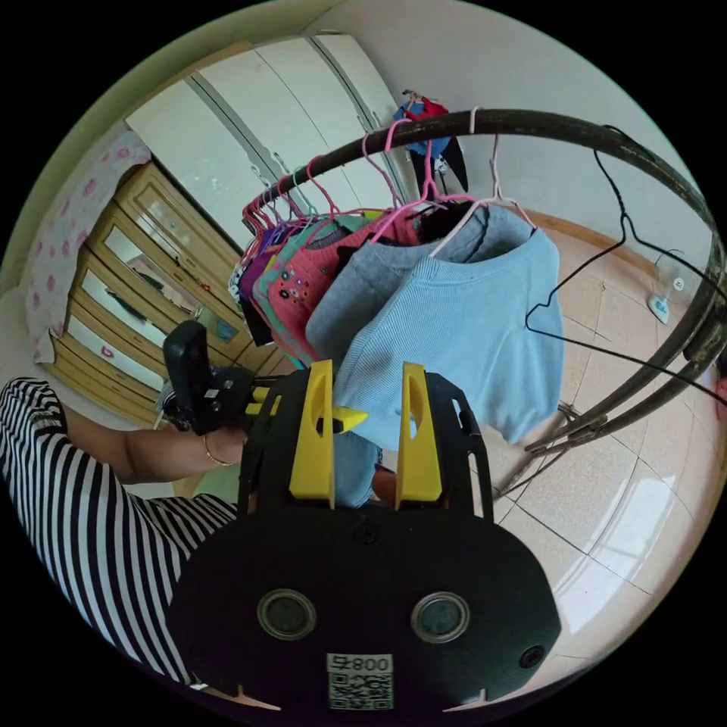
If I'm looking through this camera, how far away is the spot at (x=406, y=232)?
~12.3 inches
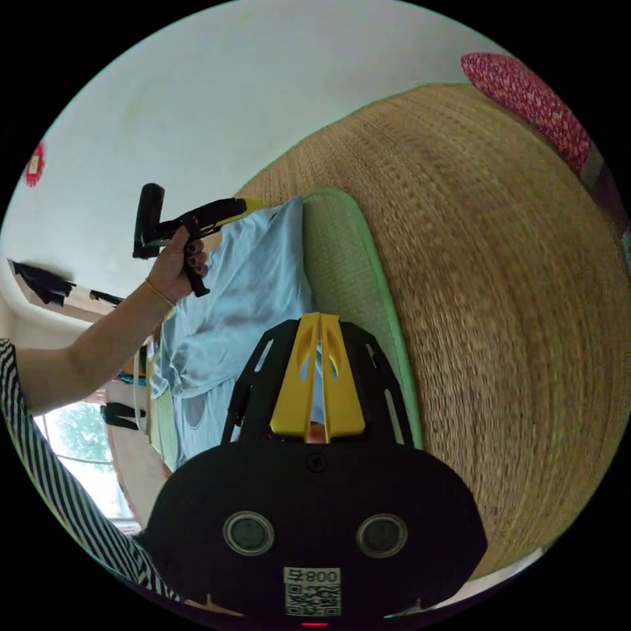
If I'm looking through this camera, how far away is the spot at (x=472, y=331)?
~4.7 inches
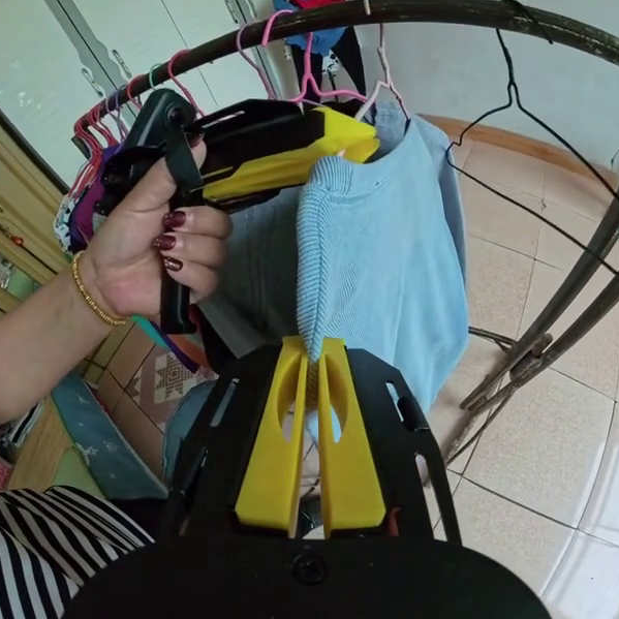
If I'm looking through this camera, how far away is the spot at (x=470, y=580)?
~1.3 inches
